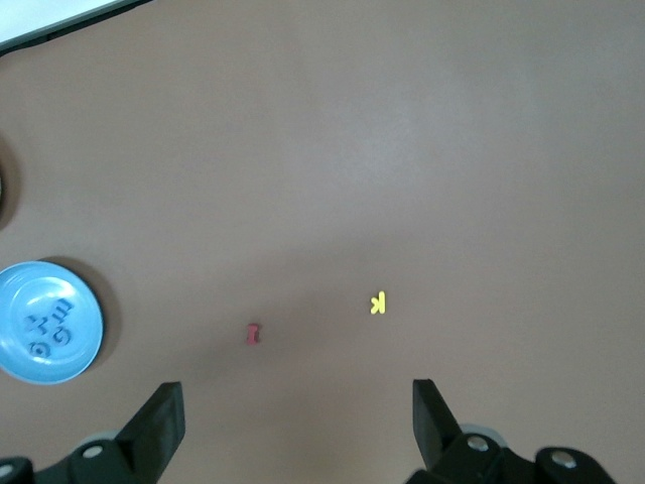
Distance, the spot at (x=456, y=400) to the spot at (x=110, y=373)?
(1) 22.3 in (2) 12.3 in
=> (1)
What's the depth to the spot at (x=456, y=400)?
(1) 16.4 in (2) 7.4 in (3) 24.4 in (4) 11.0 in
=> (3)
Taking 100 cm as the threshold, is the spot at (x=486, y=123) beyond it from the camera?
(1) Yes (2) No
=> (2)
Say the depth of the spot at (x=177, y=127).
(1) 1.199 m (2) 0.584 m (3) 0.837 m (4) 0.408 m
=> (2)
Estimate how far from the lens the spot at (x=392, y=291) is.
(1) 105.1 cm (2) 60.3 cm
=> (2)
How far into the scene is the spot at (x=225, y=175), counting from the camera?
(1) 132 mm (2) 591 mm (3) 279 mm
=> (2)
